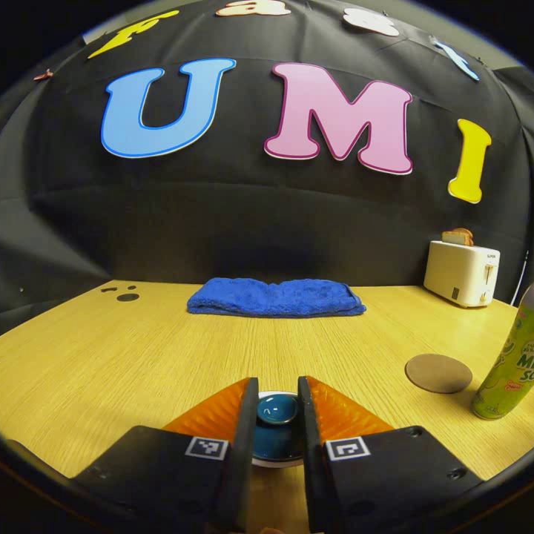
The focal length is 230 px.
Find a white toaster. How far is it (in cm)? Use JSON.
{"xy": [461, 272], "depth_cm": 42.5}
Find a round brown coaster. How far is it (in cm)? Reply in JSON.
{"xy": [438, 374], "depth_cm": 20.1}
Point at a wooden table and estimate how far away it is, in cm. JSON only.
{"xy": [101, 349], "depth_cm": 23.1}
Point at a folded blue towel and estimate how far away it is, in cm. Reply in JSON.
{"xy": [276, 297], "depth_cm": 46.0}
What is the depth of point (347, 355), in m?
0.27
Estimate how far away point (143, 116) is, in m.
0.35
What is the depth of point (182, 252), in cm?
51.5
